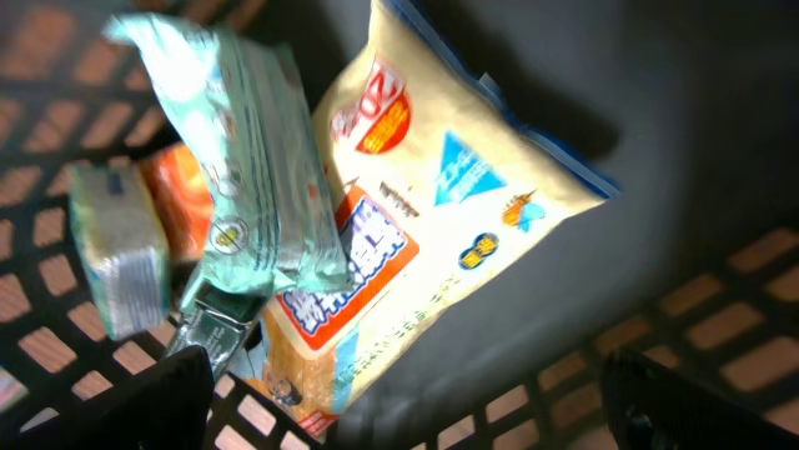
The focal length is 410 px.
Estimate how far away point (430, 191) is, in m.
0.171
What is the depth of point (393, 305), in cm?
19.0
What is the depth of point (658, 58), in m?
0.182
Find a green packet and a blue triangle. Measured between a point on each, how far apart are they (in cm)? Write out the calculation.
Green packet: at (226, 80), depth ≈ 14.0 cm
Blue triangle: at (458, 186), depth ≈ 17.0 cm
Offset in the image plane ≈ 9.1 cm
Depth offset = 17.0 - 14.0 = 3.0 cm
Straight-line distance = √(offset in the image plane² + depth offset²) = √(9.1² + 3.0²) = 9.6 cm
